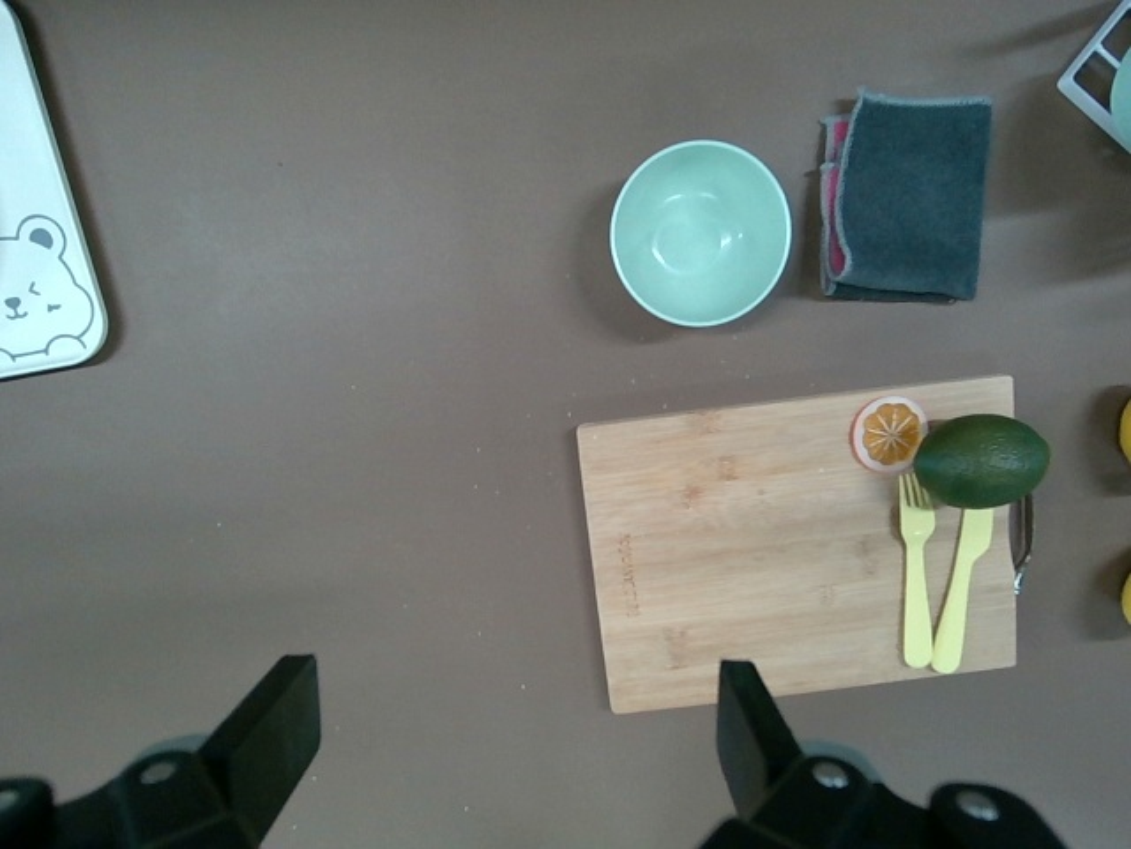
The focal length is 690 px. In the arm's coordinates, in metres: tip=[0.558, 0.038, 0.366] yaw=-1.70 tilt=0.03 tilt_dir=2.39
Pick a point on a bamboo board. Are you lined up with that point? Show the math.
Bamboo board: at (778, 549)
Spot straight below the gripper: (559, 438)
Error right in the image ≈ 0.169 m
Error up in the image ≈ -0.087 m
Image right, in the arm's axes = (cos(yaw), sin(yaw)) = (cos(-1.70), sin(-1.70)) = (-0.129, -0.992)
Image up, in the arm's axes = (-sin(yaw), cos(yaw)) = (0.992, -0.129)
Move = error right * image right + error up * image up = 0.169 * (-0.129, -0.992) + (-0.087) * (0.992, -0.129) = (-0.108, -0.156) m
New position = tip + move = (0.558, 0.038) + (-0.108, -0.156) = (0.450, -0.118) m
Length of the move = sqrt((-0.108)^2 + (-0.156)^2) = 0.190 m
Lined up (within 0.02 m)? 0.190 >= 0.02, so no
